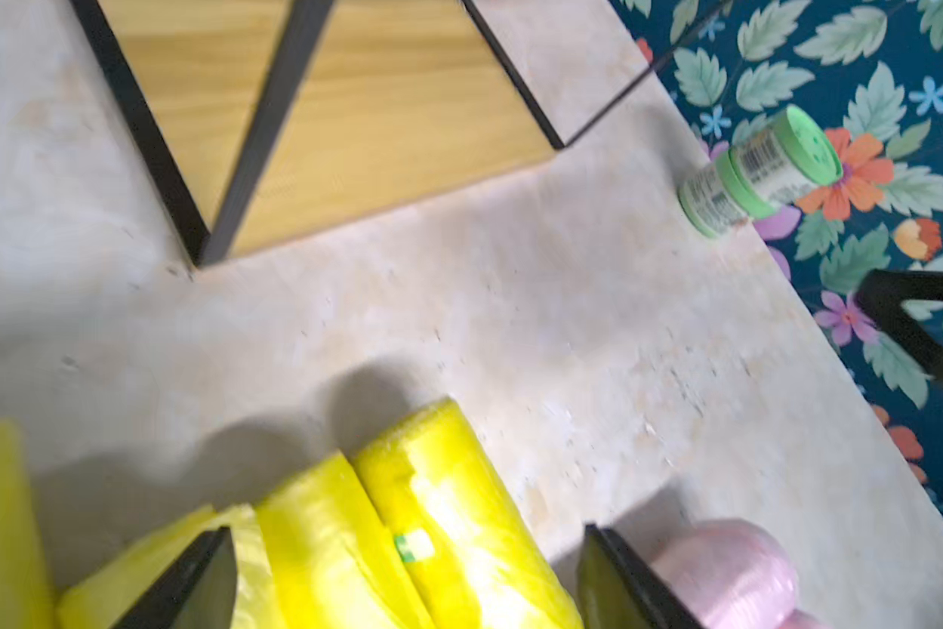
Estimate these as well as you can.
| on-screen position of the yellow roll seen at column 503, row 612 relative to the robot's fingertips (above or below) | Below. |
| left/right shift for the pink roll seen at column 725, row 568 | Right: 0.15 metres. |
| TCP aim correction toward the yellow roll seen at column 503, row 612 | Right: 0.03 metres, down: 0.09 metres. |
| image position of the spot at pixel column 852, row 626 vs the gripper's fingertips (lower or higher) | Lower. |
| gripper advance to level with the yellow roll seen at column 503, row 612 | 0.04 metres. |
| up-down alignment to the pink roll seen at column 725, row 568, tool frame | Down: 0.15 metres. |
